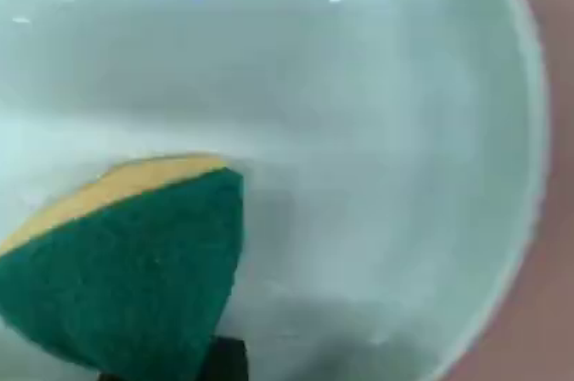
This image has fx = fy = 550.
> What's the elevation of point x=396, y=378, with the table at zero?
It's 17 millimeters up.
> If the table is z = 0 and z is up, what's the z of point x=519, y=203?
It's 18 millimeters up.
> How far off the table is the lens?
The camera is at 138 millimeters.
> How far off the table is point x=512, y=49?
It's 16 millimeters up.
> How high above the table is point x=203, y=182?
It's 15 millimeters up.
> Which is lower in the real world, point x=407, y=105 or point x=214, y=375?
Point x=407, y=105 is lower.
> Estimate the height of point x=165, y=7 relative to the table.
It's 0 millimeters up.
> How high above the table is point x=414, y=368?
Its height is 17 millimeters.
